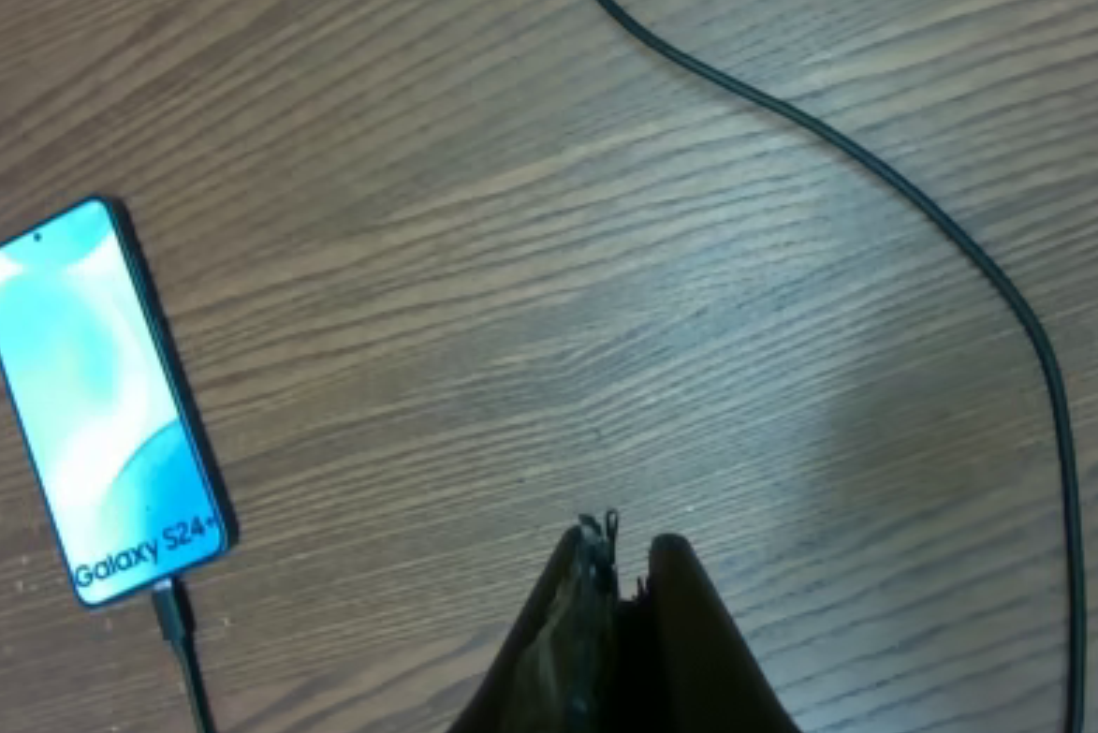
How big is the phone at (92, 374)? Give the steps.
True span ≈ 15.8 cm
Opposite edges: (42, 223), (160, 578)
Span in pixels = √((160 - 42)² + (578 - 223)²) = 374 px
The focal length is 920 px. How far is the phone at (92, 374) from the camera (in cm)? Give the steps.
Distance = focal length · true span / span in pixels = 920 · 15.8 / 374 = 38.9 cm
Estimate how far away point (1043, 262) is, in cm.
31.8
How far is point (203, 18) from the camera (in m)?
0.388
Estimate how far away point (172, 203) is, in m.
0.385
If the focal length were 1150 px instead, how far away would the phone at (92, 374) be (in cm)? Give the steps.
Distance = focal length · true span / span in pixels = 1150 · 15.8 / 374 = 48.6 cm
